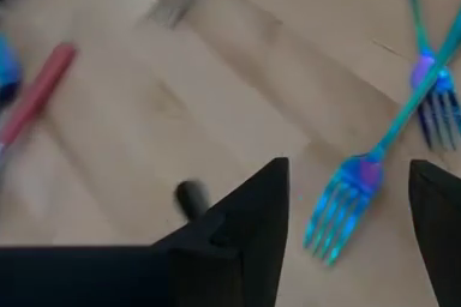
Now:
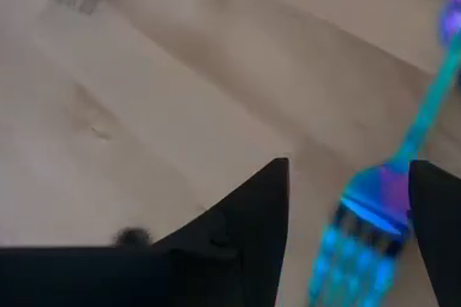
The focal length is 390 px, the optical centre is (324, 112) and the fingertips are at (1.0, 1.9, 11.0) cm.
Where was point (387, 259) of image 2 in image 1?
[353, 216]
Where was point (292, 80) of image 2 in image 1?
[310, 96]
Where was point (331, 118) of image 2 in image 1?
[333, 123]
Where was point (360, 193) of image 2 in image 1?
[347, 173]
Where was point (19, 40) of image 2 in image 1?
[117, 41]
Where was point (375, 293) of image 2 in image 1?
[341, 240]
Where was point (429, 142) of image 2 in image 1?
[392, 145]
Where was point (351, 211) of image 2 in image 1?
[338, 184]
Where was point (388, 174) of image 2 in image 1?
[366, 162]
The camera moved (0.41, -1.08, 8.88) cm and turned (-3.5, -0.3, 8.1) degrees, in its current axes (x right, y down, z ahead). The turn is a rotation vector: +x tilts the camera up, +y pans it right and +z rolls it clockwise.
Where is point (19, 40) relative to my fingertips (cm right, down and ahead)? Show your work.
Match in image 1: (117, 41)
Lens distortion: small
With the camera's turn undone = (117, 41) rotated by (3.5, 0.3, -8.1) degrees = (108, 47)
Shift in x = 108 - 19 = 89 px
Pixels from centre = 108 - 324 = -216 px
Depth = (focal length * move right - pixels from centre * move ahead) / shift = (390 * 0.41 - (-216) * 8.88) / 89 = (159.9 - (-1918.08)) / 89 = 2077.98 / 89 = 23.3 cm
Right of the camera ~ -18.4 cm
Down from the camera ~ -4.4 cm
From the fingertips = (right, down, depth) - fingertips = (-18.4, -4.4, 23.3) - (1.0, 1.9, 11.0) = (-19.4, -6.3, 12.3) cm
Between the fingers? no
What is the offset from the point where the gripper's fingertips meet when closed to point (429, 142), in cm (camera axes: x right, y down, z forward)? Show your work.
Match in image 1: (392, 145)
Lens distortion: small
With the camera's turn undone = (392, 145) rotated by (3.5, 0.3, -8.1) degrees = (396, 111)
Shift in x = 396 - 429 = -33 px
Pixels from centre = 396 - 324 = 72 px
Depth = (focal length * move right - pixels from centre * move ahead) / shift = (390 * 0.41 - 72 * 8.88) / (-33) = (159.9 - 639.36) / (-33) = -479.46 / (-33) = 14.5 cm
Right of the camera = (x - centre x) * depth / focal length = (429 - 324) * 14.5 / 390 = 3.9 cm
Down from the camera = (y - centre y) * depth / focal length = (142 - 112) * 14.5 / 390 = 1.1 cm
From the fingertips = (right, down, depth) - fingertips = (3.9, 1.1, 14.5) - (1.0, 1.9, 11.0) = (2.9, -0.8, 3.5) cm
Between the fingers? no
